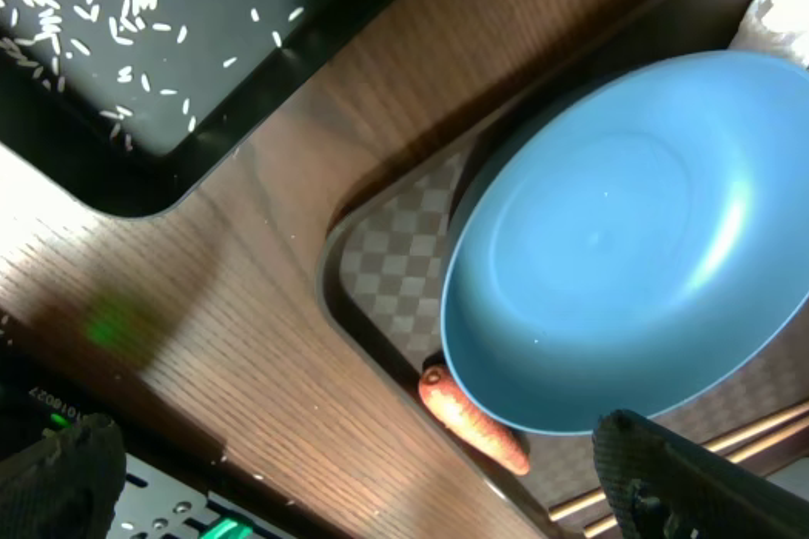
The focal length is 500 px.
<question>Would turning the camera to the right make the small pale blue bowl @ (647,233) drift toward the edge of the frame?
a: yes
b: no</question>
<answer>b</answer>
<question>Which side of the small pale blue bowl @ (647,233) would you tap to send it away from the middle of the picture, left or right?
a: right
b: left</question>
<answer>b</answer>
